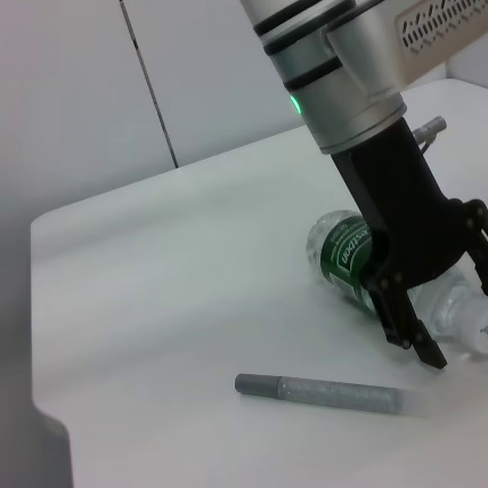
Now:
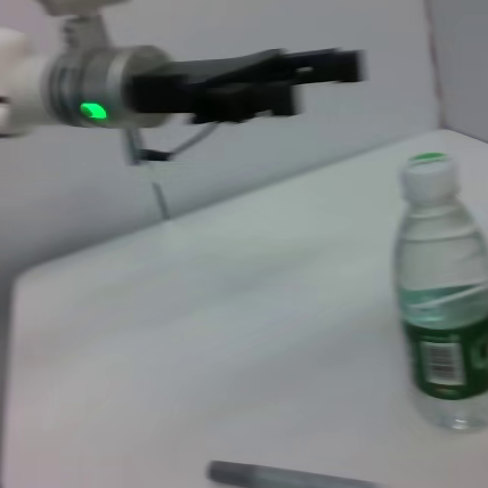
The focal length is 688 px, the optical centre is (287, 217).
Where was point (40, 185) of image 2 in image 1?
[52, 131]
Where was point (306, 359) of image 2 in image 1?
[323, 286]
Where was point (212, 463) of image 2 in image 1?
[240, 376]
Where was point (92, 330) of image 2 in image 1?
[111, 266]
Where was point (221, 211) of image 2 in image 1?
[231, 158]
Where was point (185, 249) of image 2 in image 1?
[197, 193]
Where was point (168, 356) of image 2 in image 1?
[187, 287]
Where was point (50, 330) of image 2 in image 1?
[69, 268]
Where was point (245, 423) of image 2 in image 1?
[268, 342]
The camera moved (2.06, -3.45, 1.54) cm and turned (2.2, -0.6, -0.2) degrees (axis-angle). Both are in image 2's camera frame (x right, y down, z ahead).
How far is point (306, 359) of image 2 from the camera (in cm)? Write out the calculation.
In image 1: (323, 286)
Lens distortion: small
Corrected for the turn = (323, 286) rotated by (-2.2, 0.6, 0.2) degrees = (330, 313)
Shift in y = 313 − 359 = -46 px
Pixels from centre = 313 − 217 = 96 px
Depth = (focal length × move down − pixels from centre × move ahead) ÷ shift = (688 × (-3.45) − 96 × 1.54) ÷ (-46) = (-2373.6 − 147.84) ÷ (-46) = -2521.44 ÷ (-46) = 54.8 cm
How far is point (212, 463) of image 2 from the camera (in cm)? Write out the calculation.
In image 1: (240, 376)
Lens distortion: small
Corrected for the turn = (240, 376) rotated by (-2.2, 0.6, 0.2) degrees = (246, 404)
Shift in y = 404 − 463 = -59 px
Pixels from centre = 404 − 217 = 187 px
Depth = (focal length × move down − pixels from centre × move ahead) ÷ shift = (688 × (-3.45) − 187 × 1.54) ÷ (-59) = (-2373.6 − 287.98) ÷ (-59) = -2661.58 ÷ (-59) = 45.1 cm
